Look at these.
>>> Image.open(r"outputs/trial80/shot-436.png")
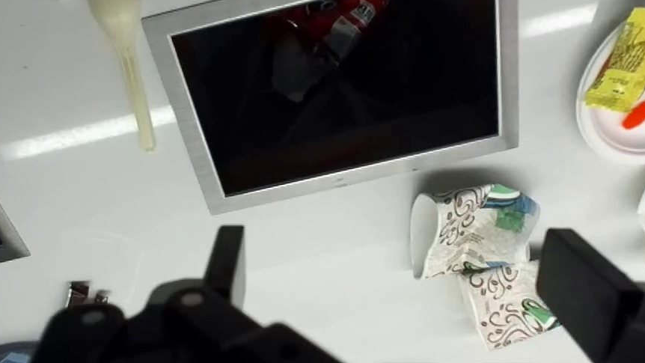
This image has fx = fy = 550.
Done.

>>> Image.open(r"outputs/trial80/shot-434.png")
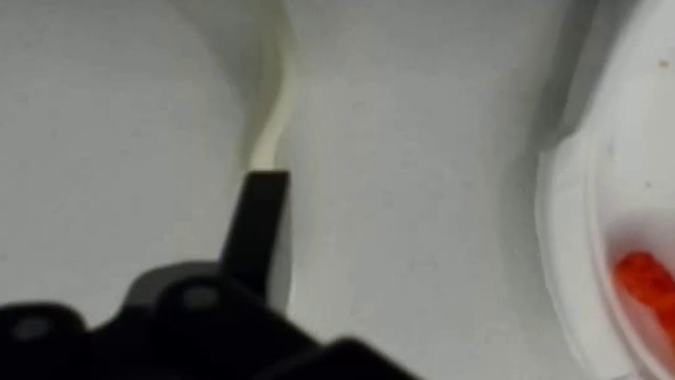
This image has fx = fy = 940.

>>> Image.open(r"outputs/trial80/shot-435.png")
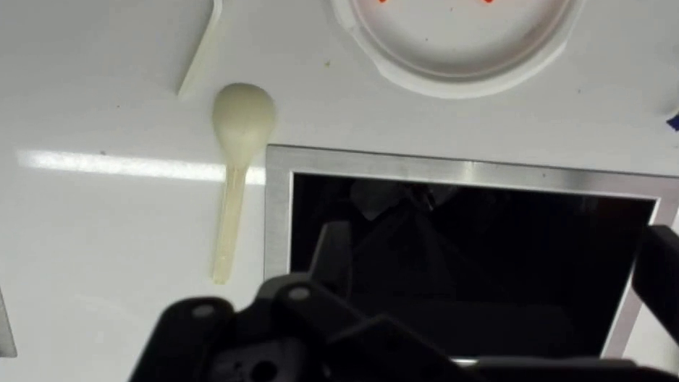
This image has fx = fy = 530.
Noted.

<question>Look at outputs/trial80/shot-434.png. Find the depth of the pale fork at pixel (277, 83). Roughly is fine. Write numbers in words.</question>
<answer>twenty centimetres</answer>
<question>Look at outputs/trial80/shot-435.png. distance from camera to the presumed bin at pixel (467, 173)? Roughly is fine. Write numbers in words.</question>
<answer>thirty-five centimetres</answer>
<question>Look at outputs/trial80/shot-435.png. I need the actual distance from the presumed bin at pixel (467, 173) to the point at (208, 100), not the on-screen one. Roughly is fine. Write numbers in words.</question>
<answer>seventeen centimetres</answer>
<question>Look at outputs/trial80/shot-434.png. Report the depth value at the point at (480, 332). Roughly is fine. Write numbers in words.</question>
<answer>twenty-one centimetres</answer>
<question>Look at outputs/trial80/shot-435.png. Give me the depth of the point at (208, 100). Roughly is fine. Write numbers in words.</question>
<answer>thirty-three centimetres</answer>
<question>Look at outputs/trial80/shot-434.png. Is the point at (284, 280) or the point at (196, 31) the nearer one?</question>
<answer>the point at (284, 280)</answer>
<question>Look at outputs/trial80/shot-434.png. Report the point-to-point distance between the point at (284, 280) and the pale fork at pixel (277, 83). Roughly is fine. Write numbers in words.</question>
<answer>six centimetres</answer>
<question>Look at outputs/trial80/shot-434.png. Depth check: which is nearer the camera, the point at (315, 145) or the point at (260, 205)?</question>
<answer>the point at (260, 205)</answer>
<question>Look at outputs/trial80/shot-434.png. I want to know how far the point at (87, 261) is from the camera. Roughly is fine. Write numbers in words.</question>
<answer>twenty-one centimetres</answer>
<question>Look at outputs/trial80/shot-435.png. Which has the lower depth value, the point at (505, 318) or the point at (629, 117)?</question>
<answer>the point at (629, 117)</answer>
